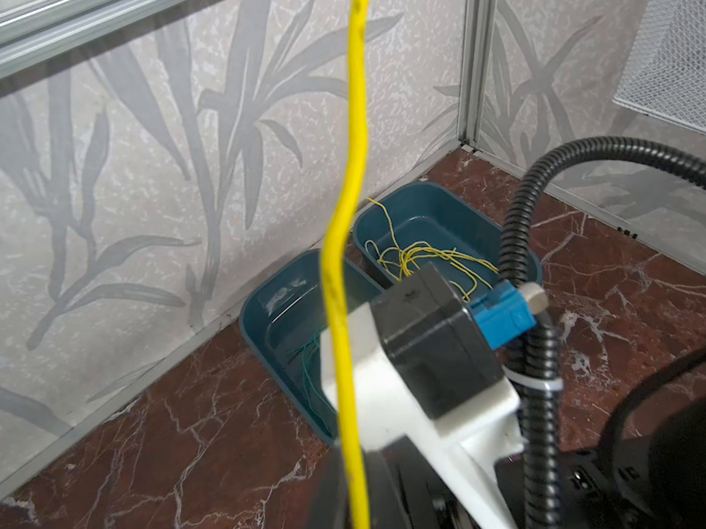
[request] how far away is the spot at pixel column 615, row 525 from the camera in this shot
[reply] approx. 13.9 centimeters
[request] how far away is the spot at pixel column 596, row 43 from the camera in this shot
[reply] approx. 53.0 centimeters
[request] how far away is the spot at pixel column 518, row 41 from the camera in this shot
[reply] approx. 61.3 centimeters
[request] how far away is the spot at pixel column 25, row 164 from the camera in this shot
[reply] approx. 35.2 centimeters
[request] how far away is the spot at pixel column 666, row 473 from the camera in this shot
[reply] approx. 13.0 centimeters
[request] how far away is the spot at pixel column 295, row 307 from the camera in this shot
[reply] approx. 56.2 centimeters
